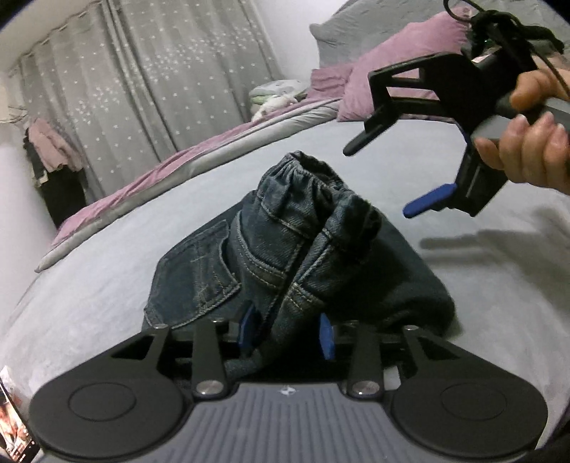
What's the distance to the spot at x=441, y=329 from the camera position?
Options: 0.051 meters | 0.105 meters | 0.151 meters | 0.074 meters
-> 0.151 meters
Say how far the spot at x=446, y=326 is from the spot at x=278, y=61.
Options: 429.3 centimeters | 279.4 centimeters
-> 279.4 centimeters
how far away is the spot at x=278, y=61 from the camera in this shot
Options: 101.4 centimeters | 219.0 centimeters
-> 219.0 centimeters
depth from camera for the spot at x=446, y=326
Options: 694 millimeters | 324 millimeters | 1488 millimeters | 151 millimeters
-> 151 millimeters
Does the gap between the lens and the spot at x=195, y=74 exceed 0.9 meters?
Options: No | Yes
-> Yes
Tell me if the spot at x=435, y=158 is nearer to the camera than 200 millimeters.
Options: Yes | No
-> No
